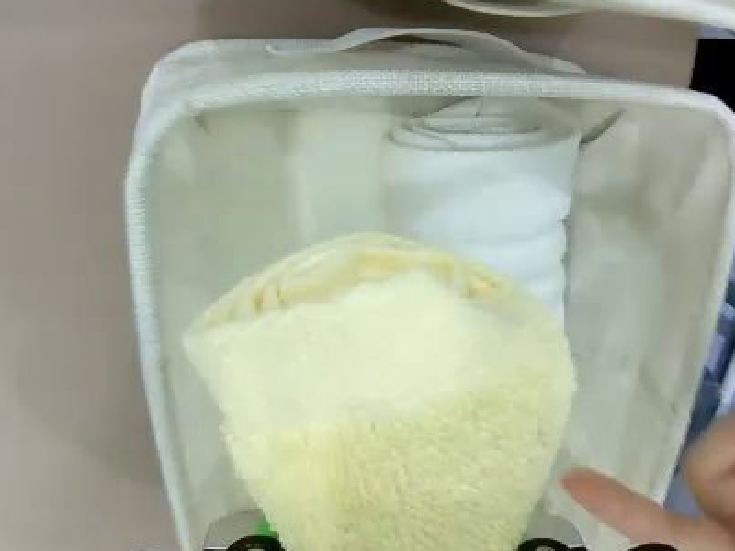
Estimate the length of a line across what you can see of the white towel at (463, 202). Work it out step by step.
Actual size ≈ 7.5 cm
Edge pixels: (384, 195), (569, 212)
Apparent size = sqrt((569 - 384)^2 + (212 - 195)^2) = 186 px
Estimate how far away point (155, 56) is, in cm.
25.6
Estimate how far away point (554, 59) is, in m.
0.302
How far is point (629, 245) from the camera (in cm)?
31.4
